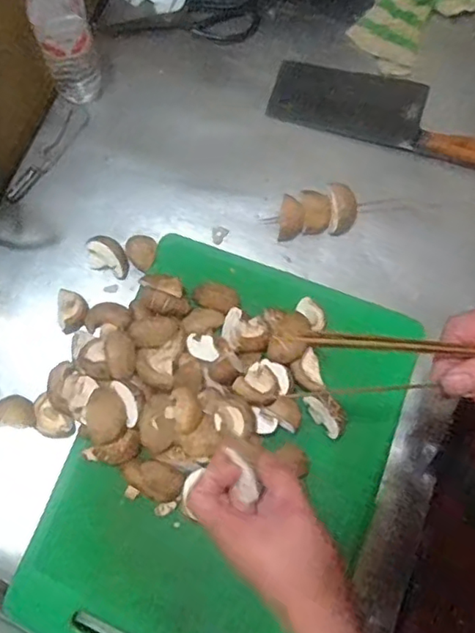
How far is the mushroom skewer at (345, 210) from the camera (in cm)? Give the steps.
Edge pixels: (277, 238), (435, 203)
Actual size ~ 20.6 cm
Size in the image = sqrt((435 - 277)**2 + (238 - 203)**2) = 162 px
Focal length ~ 580 px
Depth = focal length * actual size / size in the image = 580 * 20.6 / 162 = 73.8 cm
